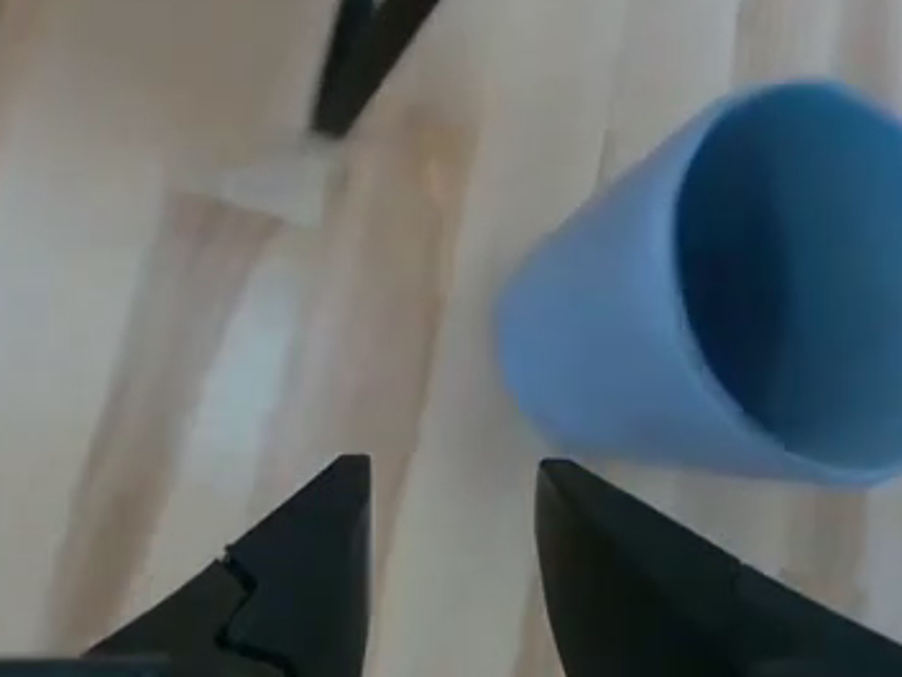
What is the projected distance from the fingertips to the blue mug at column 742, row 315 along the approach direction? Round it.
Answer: Around 13 cm to go.
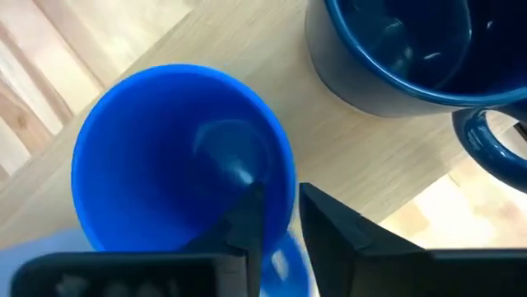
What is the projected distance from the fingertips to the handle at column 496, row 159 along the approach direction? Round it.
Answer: Around 3 cm to go.
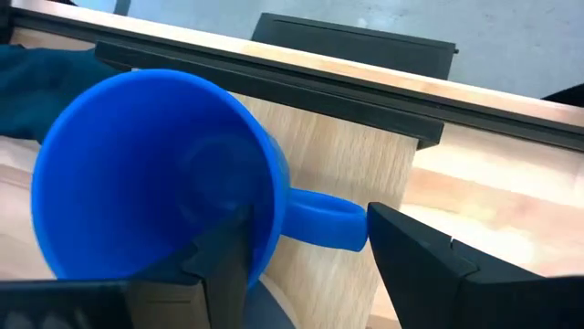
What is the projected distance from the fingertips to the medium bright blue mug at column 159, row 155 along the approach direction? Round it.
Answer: Around 4 cm to go.
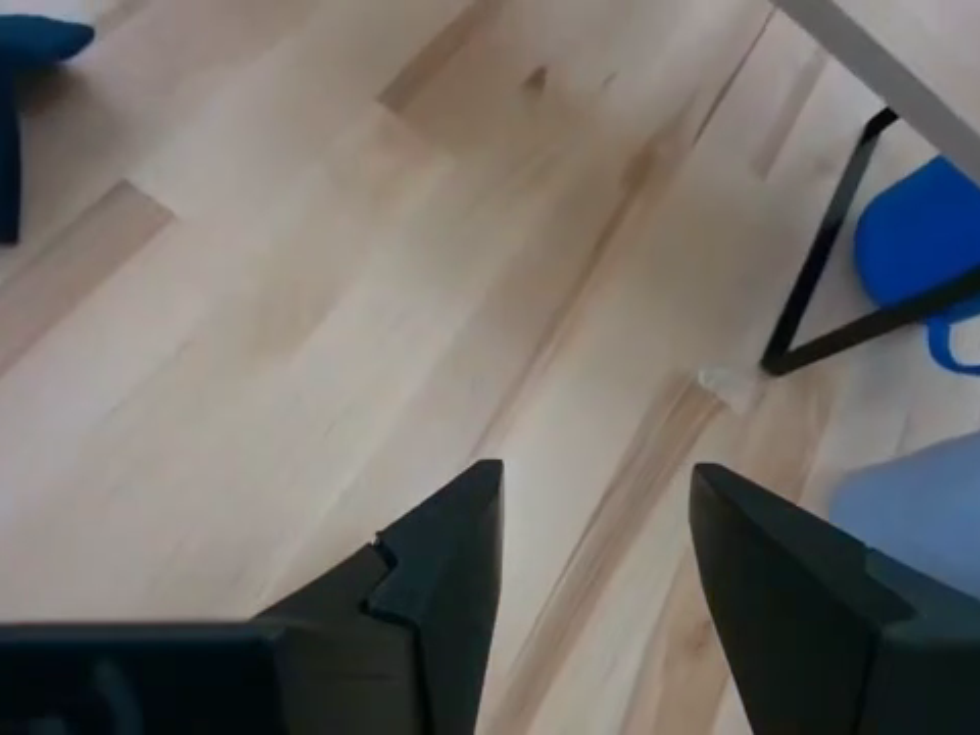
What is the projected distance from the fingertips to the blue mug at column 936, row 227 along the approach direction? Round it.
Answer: Around 21 cm to go.
